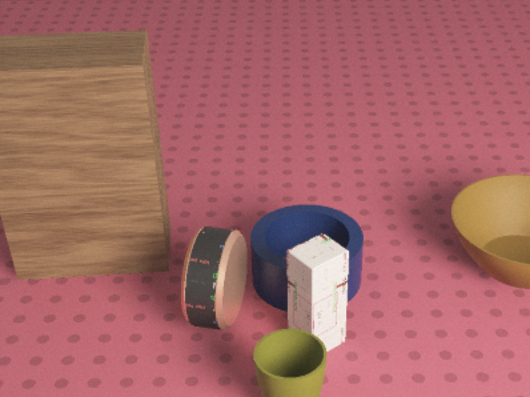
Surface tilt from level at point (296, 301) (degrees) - 90 deg
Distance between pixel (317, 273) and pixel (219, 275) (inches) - 3.3 in
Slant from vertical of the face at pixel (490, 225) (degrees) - 40 deg
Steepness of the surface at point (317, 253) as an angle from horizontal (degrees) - 0 deg
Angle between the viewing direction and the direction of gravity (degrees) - 56 deg
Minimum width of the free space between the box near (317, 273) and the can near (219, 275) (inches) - 1.9 in
